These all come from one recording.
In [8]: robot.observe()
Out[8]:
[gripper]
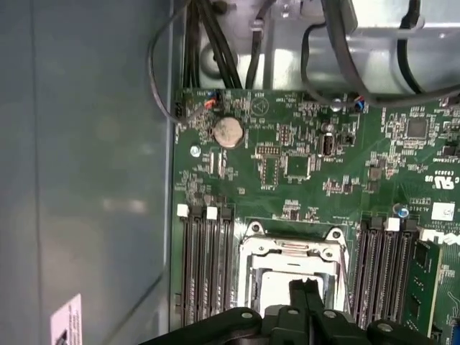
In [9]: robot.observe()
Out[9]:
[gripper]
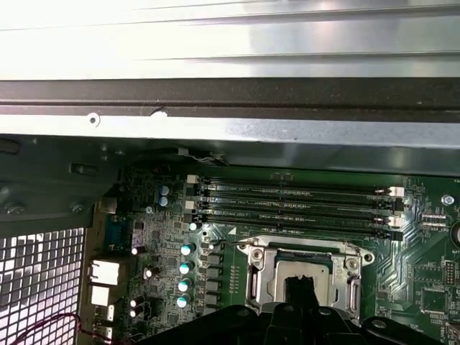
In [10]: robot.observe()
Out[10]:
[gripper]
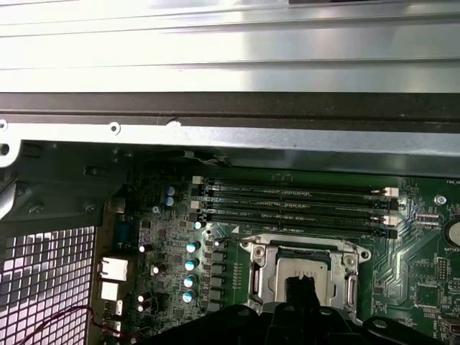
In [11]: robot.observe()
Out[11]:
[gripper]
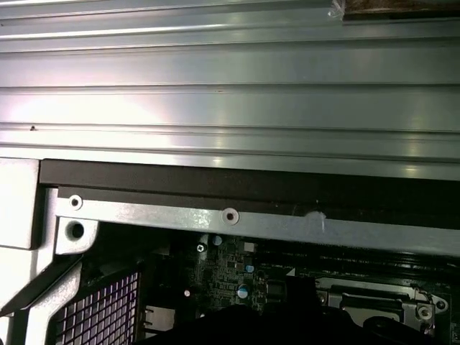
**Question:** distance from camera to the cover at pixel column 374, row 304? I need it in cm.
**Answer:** 20.1 centimeters

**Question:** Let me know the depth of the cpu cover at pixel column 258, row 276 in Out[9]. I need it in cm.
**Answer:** 21.3 centimeters

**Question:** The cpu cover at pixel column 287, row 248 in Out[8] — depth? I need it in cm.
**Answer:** 19.6 centimeters

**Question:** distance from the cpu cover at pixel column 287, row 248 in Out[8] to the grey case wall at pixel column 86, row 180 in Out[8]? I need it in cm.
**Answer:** 13.7 centimeters

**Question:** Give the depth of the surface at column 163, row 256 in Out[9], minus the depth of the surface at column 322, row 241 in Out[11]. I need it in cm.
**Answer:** 16.0 centimeters

